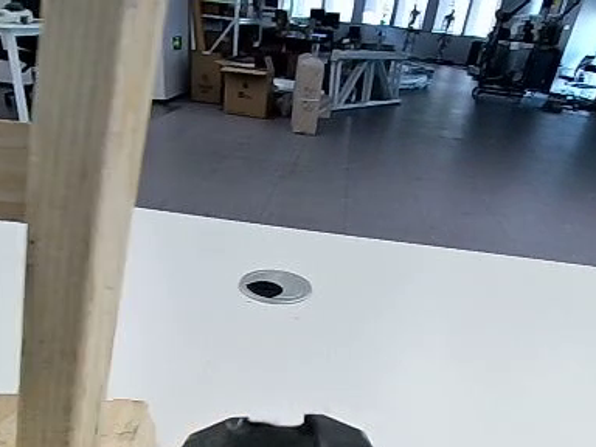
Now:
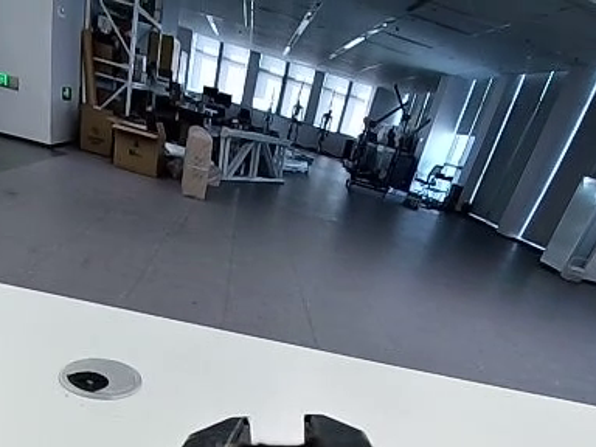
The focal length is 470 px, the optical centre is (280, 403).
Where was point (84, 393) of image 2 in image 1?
[264, 299]
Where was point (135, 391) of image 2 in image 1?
[307, 297]
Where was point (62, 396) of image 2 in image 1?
[246, 303]
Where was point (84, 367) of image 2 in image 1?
[258, 277]
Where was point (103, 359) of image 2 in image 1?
[272, 270]
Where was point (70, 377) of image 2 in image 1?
[249, 286]
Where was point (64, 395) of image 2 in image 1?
[247, 301]
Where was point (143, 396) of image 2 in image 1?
[315, 300]
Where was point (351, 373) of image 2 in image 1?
[523, 273]
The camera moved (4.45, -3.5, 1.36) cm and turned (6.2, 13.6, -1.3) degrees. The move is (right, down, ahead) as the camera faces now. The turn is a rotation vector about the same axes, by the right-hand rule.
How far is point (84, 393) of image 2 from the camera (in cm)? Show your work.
In image 1: (264, 299)
Lens distortion: small
Without the rotation = (264, 299) rotated by (-6.2, -13.6, 1.3) degrees = (152, 347)
Disparity in x = 152 - 84 = 68 px
Pixels from centre = 152 - 280 = -128 px
Depth = (focal length · move right - pixels from centre · move ahead) / disparity = (470 · 4.45 - (-128) · 1.36) / 68 = (2091.5 - (-174.08)) / 68 = 2265.58 / 68 = 33.3 cm
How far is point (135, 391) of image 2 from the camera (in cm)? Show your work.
In image 1: (307, 297)
Lens distortion: small
Without the rotation = (307, 297) rotated by (-6.2, -13.6, 1.3) degrees = (197, 348)
Disparity in x = 197 - 135 = 62 px
Pixels from centre = 197 - 280 = -83 px
Depth = (focal length · move right - pixels from centre · move ahead) / disparity = (470 · 4.45 - (-83) · 1.36) / 62 = (2091.5 - (-112.88)) / 62 = 2204.38 / 62 = 35.6 cm
